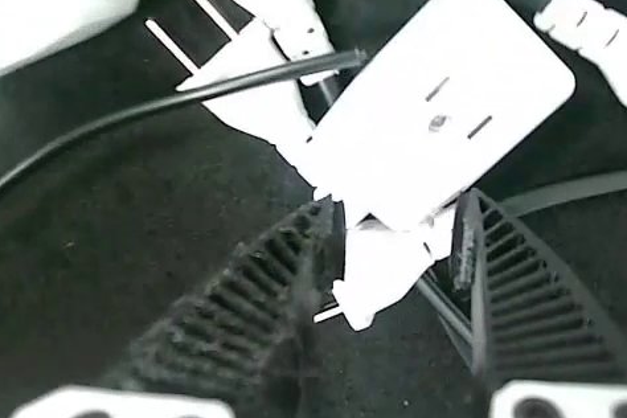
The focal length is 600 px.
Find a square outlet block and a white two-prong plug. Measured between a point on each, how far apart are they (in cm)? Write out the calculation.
Square outlet block: at (438, 111), depth: about 11.3 cm
White two-prong plug: at (371, 282), depth: about 13.0 cm
Offset in the image plane: about 3.9 cm
Depth offset = 13.0 - 11.3 = 1.7 cm
Distance = sqrt(offset in the image plane^2 + depth offset^2) = sqrt(3.9^2 + 1.7^2) = 4.3 cm
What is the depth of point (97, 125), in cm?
14.2
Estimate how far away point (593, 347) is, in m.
0.088
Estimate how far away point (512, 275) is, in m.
0.103
